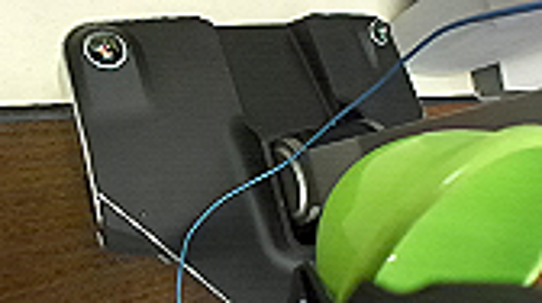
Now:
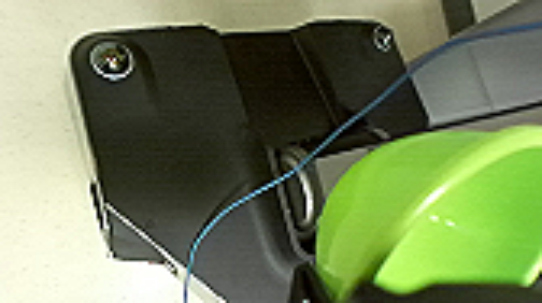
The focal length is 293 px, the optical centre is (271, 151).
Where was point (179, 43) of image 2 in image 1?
[173, 33]
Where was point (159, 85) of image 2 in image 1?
[153, 75]
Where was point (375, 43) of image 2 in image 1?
[372, 37]
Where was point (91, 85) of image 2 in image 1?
[85, 74]
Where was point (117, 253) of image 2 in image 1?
[111, 243]
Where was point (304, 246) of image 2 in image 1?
[298, 237]
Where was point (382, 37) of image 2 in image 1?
[378, 30]
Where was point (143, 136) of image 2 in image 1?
[137, 127]
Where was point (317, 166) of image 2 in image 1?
[311, 156]
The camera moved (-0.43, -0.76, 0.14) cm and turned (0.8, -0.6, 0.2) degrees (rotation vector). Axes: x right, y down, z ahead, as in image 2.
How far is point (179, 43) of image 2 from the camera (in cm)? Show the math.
In image 1: (173, 33)
Lens distortion: small
Corrected for the turn = (173, 33) rotated by (-0.8, 0.6, -0.2) degrees = (177, 38)
Shift in y = 38 - 43 = -5 px, too small to triangulate
Estimated depth ≈ 46.6 cm
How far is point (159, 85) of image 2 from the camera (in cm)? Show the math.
In image 1: (153, 75)
Lens distortion: small
Corrected for the turn = (153, 75) rotated by (-0.8, 0.6, -0.2) degrees = (157, 80)
Shift in y = 80 - 85 = -5 px, too small to triangulate
Estimated depth ≈ 43.9 cm
